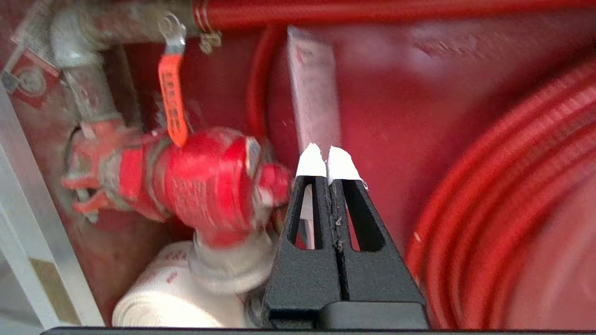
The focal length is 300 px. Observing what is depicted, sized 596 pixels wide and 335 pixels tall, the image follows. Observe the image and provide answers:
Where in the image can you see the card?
(314, 93)

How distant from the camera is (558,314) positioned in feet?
0.682

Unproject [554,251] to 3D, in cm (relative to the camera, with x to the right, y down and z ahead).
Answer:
(17.8, 5.8, 20.5)

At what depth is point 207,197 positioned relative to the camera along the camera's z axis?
0.260 metres

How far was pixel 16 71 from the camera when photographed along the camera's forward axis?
0.838ft

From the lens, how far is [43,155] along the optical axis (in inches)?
10.98

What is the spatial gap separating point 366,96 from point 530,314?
9.09 inches

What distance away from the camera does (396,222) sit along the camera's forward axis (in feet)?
1.159

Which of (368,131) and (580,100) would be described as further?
(368,131)

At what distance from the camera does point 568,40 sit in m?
0.241

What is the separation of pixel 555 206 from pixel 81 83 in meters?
0.414

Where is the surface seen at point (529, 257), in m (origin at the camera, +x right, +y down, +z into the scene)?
(0.169, 0.066, 0.216)

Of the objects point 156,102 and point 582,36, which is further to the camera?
point 156,102

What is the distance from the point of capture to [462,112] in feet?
0.953

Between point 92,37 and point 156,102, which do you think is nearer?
point 92,37

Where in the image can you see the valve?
(204, 181)

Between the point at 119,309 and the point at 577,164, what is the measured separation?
458mm

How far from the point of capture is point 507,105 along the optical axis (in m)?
0.276

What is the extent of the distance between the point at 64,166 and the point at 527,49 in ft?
1.472
